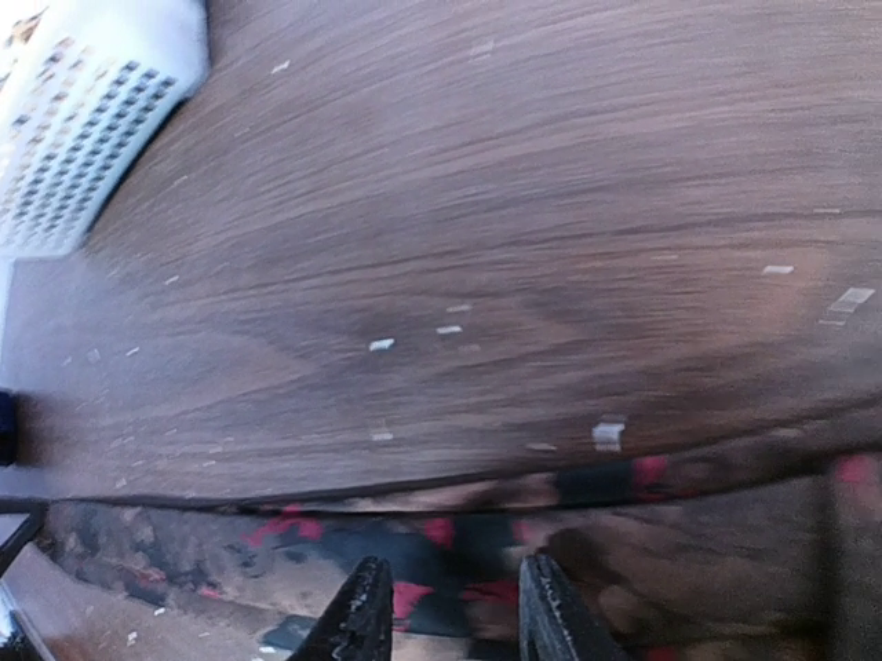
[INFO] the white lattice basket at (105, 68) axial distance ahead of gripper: 6 inches
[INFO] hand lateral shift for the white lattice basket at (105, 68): left: 7 inches
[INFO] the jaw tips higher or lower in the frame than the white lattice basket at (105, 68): lower
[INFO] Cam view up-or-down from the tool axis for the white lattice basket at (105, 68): up
